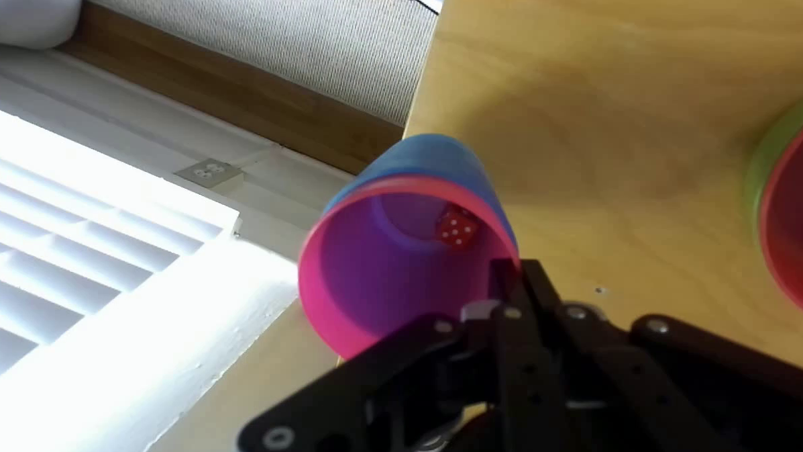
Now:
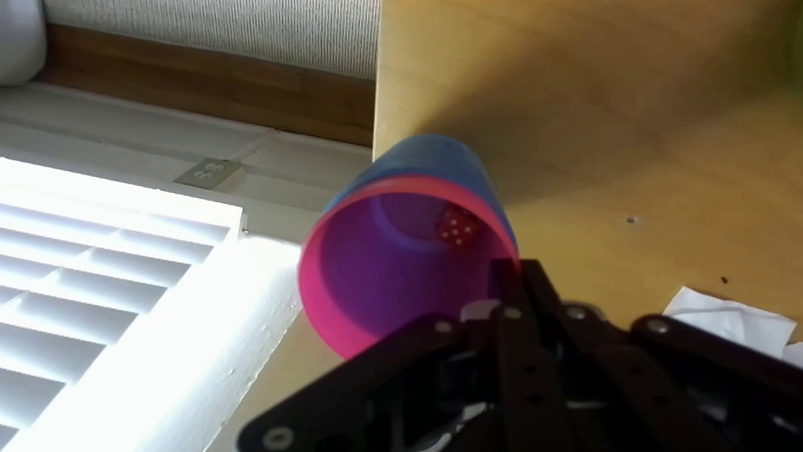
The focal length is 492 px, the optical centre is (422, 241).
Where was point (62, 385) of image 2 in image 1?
[33, 345]
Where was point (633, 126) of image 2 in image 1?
[614, 210]
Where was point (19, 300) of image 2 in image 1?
[7, 256]
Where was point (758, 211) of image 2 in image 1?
[705, 303]
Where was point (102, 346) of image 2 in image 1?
[80, 315]
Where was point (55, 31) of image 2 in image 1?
[90, 9]
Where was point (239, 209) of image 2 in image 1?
[235, 212]
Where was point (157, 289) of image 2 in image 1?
[143, 272]
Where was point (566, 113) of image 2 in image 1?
[560, 187]
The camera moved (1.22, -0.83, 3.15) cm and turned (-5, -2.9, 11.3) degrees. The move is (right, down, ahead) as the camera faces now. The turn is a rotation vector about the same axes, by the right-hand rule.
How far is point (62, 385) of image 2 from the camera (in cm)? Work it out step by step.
In image 1: (33, 345)
Lens distortion: small
With the camera's turn undone = (33, 345) rotated by (5, 2.9, -11.3) degrees = (101, 365)
Shift in x = 101 - 62 = 39 px
Pixels from centre = 101 - 422 = -321 px
Depth = (focal length * move right - pixels from centre * move ahead) / shift = (492 * 1.22 - (-321) * 3.15) / 39 = (600.24 - (-1011.15)) / 39 = 1611.39 / 39 = 41.3 cm
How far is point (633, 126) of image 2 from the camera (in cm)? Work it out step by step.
In image 1: (614, 210)
Lens distortion: small
With the camera's turn undone = (614, 210) rotated by (5, 2.9, -11.3) degrees = (631, 125)
Shift in x = 631 - 633 = -2 px, too small to triangulate
Depth by eye ≈ 22.8 cm
